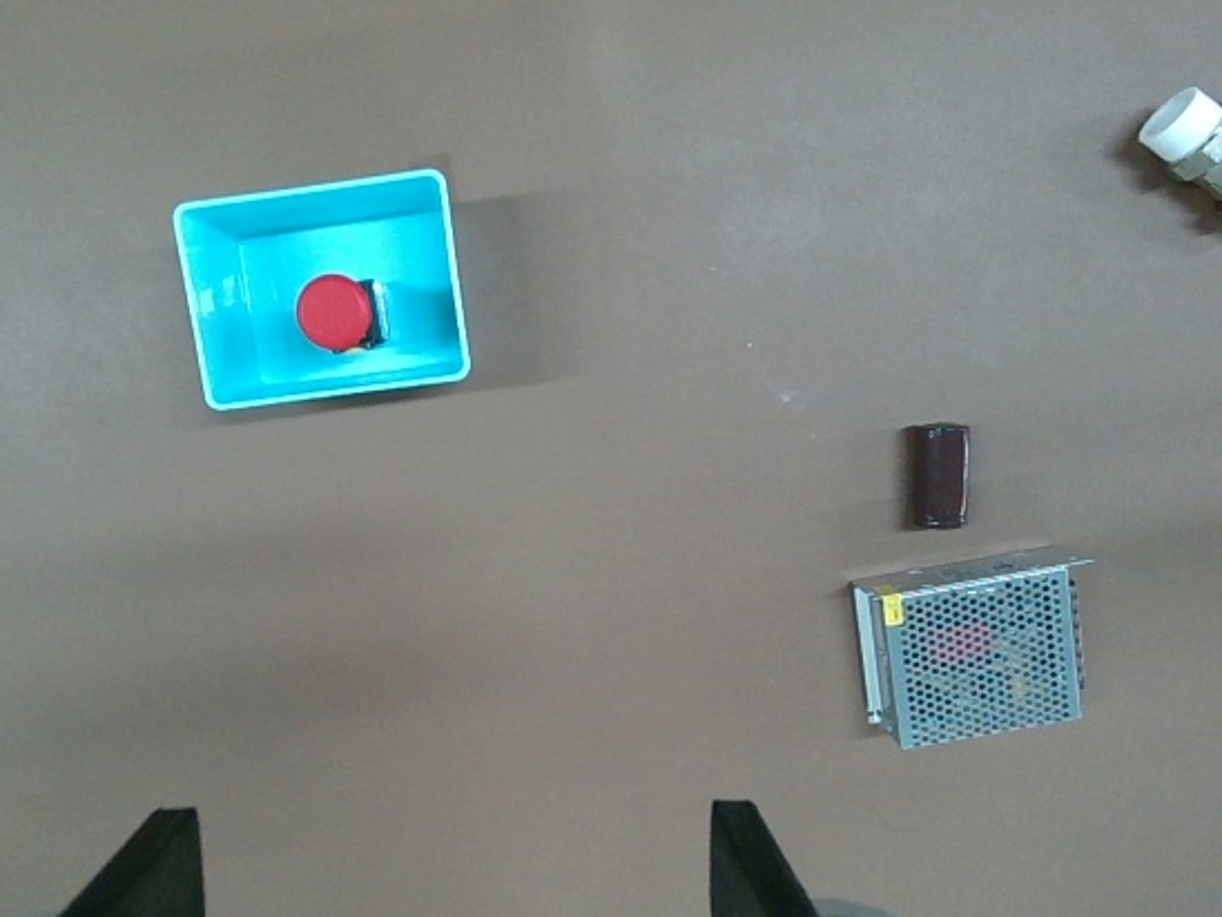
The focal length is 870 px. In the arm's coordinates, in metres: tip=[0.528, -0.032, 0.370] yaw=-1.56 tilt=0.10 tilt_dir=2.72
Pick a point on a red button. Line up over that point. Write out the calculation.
Red button: at (331, 313)
Spot straight below the gripper: (524, 490)
Error right in the image ≈ -0.095 m
Error up in the image ≈ 0.106 m
Image right, in the arm's axes = (cos(yaw), sin(yaw)) = (cos(-1.56), sin(-1.56)) = (0.011, -1.000)
Image up, in the arm's axes = (-sin(yaw), cos(yaw)) = (1.000, 0.011)
Move = error right * image right + error up * image up = -0.095 * (0.011, -1.000) + 0.106 * (1.000, 0.011) = (0.105, 0.096) m
Target = tip + move = (0.528, -0.032) + (0.105, 0.096) = (0.633, 0.064) m
Length of the move = sqrt(0.105^2 + 0.096^2) = 0.142 m
Already lined up (within 0.02 m)? 0.142 >= 0.02, so no
